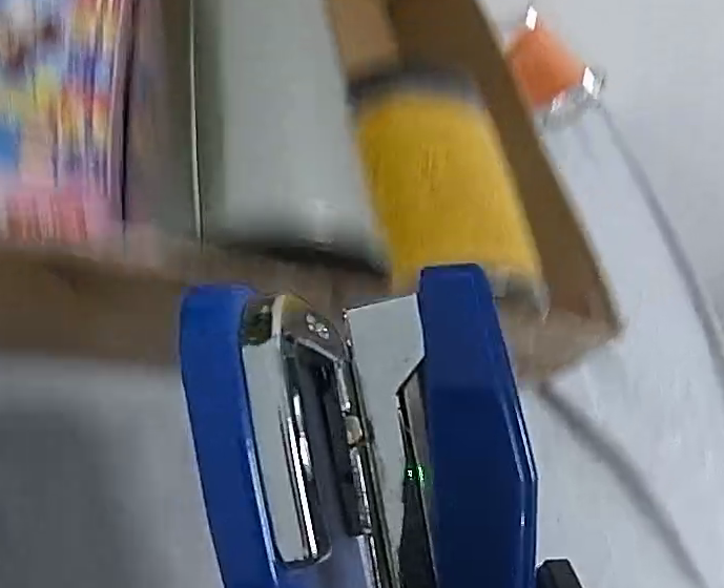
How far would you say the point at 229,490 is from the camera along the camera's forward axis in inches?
3.36

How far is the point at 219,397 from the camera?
0.291 ft

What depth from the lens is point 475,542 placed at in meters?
0.091

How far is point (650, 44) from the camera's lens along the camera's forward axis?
2.344 feet

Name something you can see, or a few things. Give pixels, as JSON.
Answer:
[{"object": "colourful booklet", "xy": [30, 84]}, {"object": "yellow can", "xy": [440, 177]}, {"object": "cable", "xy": [631, 491]}, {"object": "open cardboard box", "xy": [53, 282]}, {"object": "grey can", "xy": [274, 92]}, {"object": "blue stapler", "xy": [357, 533]}]

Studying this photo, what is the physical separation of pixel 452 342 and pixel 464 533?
0.029 metres

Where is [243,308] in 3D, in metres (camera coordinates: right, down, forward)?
(-0.017, 0.002, 0.095)

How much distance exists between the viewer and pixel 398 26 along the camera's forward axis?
440 millimetres

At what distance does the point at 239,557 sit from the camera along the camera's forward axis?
0.273 ft

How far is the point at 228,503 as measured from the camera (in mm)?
85

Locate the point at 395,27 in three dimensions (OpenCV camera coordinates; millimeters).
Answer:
(22, -194, 441)

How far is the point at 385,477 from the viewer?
0.102 m
